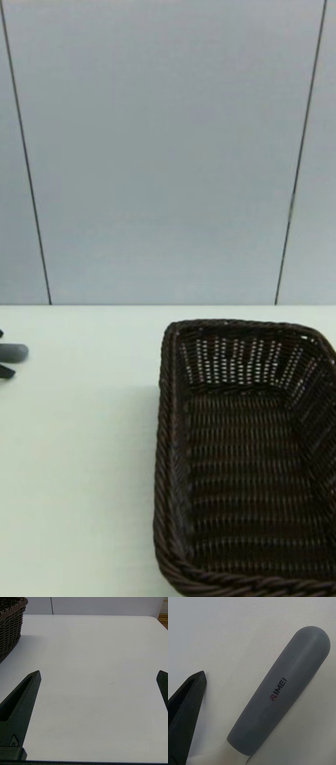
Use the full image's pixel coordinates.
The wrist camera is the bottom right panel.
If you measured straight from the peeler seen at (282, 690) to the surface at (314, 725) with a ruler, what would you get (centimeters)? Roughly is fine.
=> 4 cm
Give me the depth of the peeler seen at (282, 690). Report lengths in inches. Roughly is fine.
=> 4 in
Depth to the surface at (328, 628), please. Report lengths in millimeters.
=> 137 mm
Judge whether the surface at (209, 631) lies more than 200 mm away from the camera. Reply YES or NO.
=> NO
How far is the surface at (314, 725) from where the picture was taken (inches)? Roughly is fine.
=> 5 in
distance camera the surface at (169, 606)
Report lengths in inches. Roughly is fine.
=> 6 in
